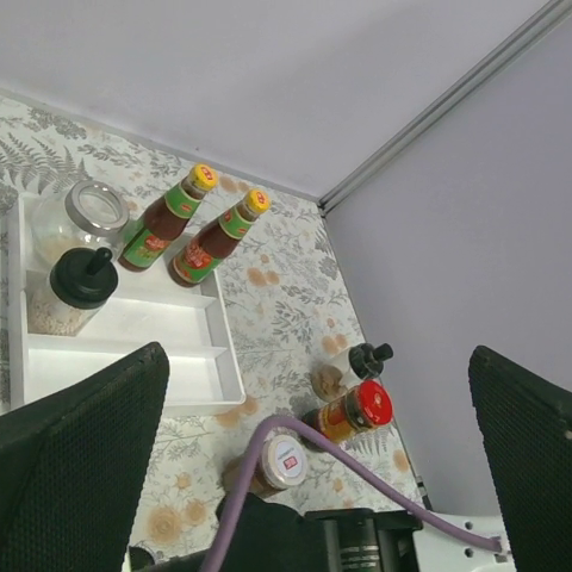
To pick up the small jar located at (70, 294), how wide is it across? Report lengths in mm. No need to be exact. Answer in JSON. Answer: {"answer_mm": 60}
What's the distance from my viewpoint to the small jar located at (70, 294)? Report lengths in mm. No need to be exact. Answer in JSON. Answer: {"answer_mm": 505}
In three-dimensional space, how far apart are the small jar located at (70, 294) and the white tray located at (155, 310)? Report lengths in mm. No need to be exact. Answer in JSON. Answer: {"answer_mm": 195}
